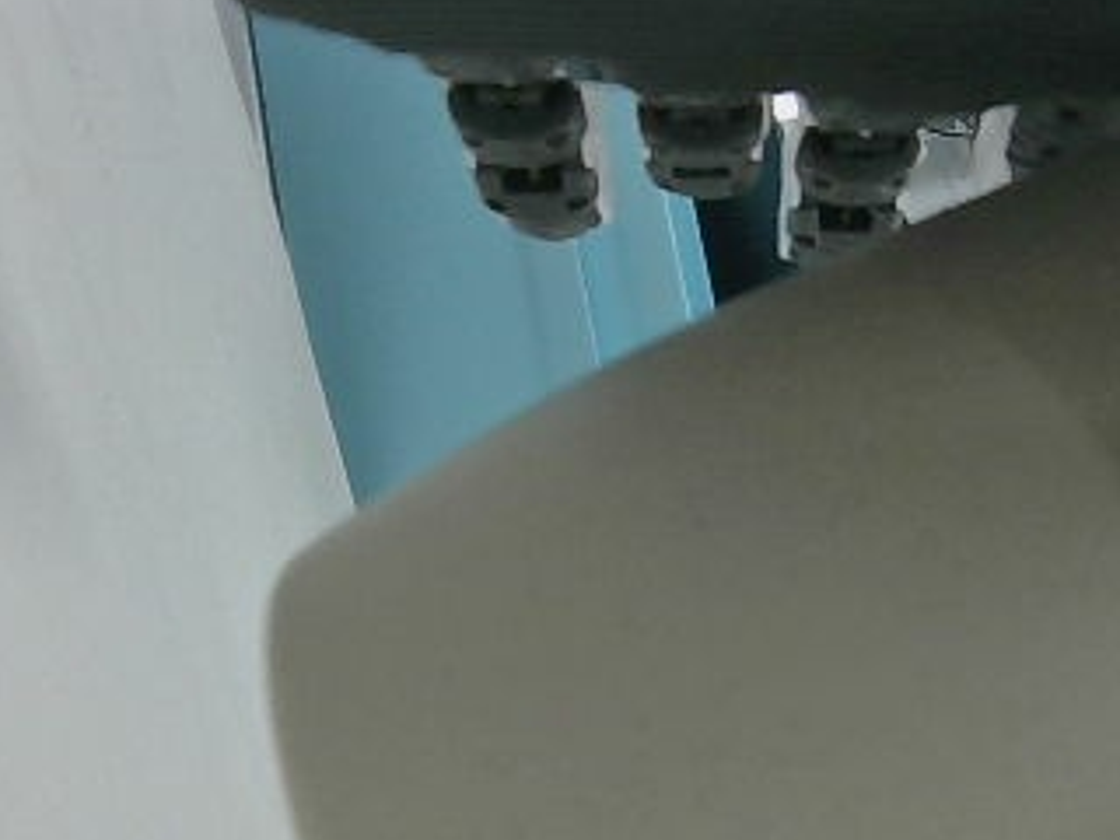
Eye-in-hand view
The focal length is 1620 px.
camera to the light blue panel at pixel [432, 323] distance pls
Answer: Estimated at 537 millimetres.
